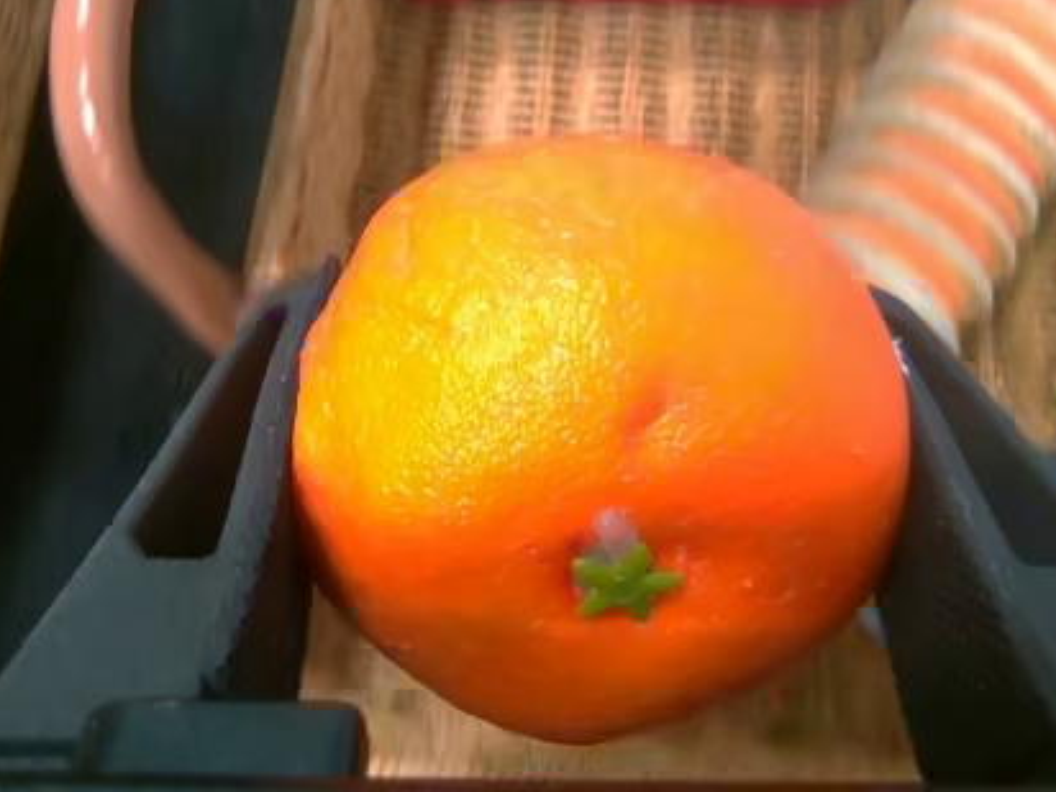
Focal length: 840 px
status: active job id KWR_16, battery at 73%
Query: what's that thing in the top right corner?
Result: it's a blurry tube-shaped object with orange and white stripes.
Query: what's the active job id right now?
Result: KWR_16
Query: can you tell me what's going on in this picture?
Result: a dark gripper is holding an orange fruit with a little green star-shaped stem over a brown, wood-like surface, with a pinkish curved tube and a striped orange and white object behind it.
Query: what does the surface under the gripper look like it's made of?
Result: wood or something woven
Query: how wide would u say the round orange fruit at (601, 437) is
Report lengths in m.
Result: 0.069
